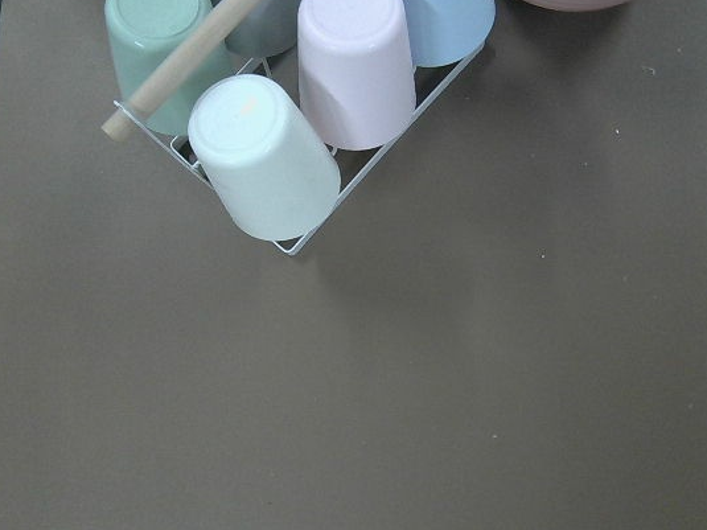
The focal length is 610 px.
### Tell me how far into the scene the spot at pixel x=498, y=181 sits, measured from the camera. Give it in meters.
0.466

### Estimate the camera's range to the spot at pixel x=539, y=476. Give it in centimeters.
43.0

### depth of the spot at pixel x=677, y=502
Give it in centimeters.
41.7

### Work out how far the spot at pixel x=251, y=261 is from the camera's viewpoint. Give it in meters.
0.481

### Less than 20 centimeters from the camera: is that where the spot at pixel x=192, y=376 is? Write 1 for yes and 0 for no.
0

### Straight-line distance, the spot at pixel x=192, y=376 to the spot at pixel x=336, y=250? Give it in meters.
0.146

